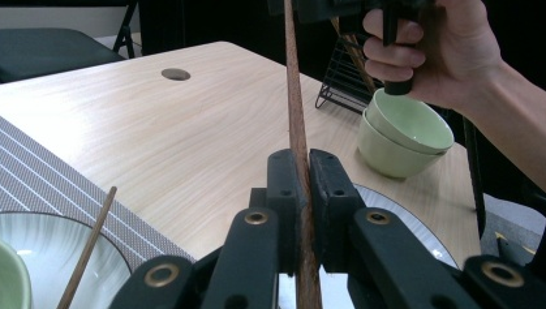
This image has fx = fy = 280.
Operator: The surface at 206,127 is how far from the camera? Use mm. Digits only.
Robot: 392
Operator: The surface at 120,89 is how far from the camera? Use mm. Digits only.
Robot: 414
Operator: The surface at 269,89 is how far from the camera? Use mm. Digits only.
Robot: 543
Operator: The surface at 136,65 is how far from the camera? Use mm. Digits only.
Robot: 485
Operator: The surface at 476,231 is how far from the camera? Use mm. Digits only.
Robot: 360
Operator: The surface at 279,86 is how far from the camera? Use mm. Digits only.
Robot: 562
